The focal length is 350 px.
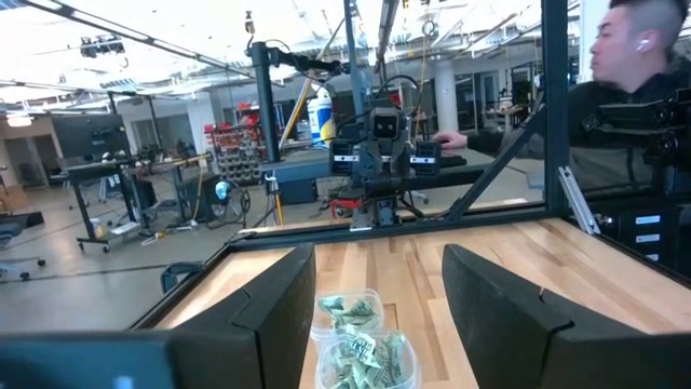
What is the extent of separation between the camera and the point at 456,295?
9.4 cm

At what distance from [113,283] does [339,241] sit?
95.36 inches

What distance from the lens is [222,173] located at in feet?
11.750

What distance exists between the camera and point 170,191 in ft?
12.557

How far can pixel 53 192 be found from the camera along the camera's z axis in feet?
13.172

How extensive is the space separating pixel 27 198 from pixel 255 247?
4.408 m

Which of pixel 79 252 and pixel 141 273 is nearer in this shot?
pixel 141 273

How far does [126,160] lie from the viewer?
3426mm

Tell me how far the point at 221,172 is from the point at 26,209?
6.761ft

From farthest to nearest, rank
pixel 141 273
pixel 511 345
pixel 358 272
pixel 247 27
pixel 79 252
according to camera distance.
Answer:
1. pixel 247 27
2. pixel 79 252
3. pixel 141 273
4. pixel 358 272
5. pixel 511 345

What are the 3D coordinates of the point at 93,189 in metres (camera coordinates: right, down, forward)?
(-2.825, -0.090, 3.833)

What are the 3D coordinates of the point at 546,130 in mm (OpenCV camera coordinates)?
(373, -127, 652)

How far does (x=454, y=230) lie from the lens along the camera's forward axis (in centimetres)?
65.7

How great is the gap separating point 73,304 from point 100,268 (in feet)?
1.725

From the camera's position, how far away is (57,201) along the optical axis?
12.825 feet

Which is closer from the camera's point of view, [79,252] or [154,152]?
[79,252]

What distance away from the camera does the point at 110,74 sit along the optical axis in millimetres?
3854
